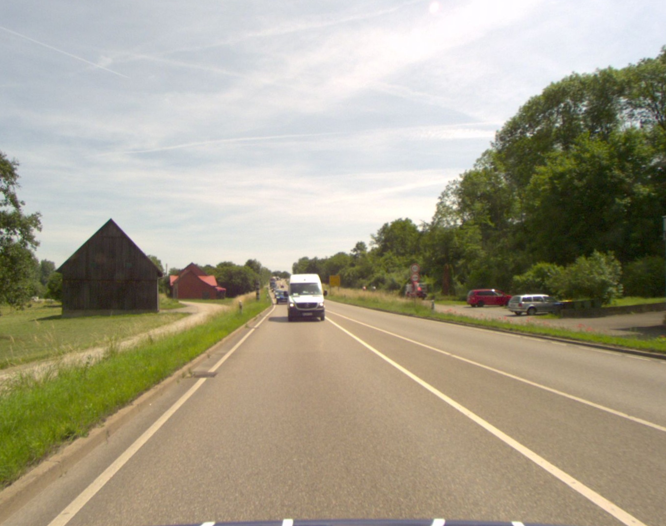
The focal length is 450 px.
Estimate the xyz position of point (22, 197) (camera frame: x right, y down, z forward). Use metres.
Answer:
(-19.15, -3.95, 25.84)

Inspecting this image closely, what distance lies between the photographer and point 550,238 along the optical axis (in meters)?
51.3

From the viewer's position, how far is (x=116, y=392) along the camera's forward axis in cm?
644

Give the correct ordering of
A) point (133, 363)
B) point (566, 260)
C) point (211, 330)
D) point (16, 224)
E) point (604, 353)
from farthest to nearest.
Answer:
point (566, 260) → point (16, 224) → point (211, 330) → point (604, 353) → point (133, 363)

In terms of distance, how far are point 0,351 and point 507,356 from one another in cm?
2408

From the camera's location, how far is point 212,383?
8013 mm

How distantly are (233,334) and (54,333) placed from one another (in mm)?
21914

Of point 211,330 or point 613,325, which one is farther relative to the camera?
point 613,325

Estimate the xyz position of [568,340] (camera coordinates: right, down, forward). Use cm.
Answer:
(660, 230, 1346)

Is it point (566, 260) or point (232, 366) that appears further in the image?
point (566, 260)

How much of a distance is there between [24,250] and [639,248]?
51609 millimetres

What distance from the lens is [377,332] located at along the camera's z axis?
17979 millimetres

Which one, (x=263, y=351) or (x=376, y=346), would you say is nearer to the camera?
(x=263, y=351)

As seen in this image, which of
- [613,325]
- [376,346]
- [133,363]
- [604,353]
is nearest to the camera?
[133,363]

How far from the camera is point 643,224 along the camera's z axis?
43.4 m

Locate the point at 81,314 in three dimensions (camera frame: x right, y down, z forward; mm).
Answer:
(-28008, 5737, 46337)

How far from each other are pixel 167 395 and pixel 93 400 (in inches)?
46.9

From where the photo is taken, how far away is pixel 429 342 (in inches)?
583

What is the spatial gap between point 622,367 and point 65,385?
11016 millimetres

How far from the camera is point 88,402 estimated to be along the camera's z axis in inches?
227

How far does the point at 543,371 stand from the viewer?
31.1 feet

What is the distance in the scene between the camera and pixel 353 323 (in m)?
23.7

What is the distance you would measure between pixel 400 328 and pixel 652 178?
128 ft
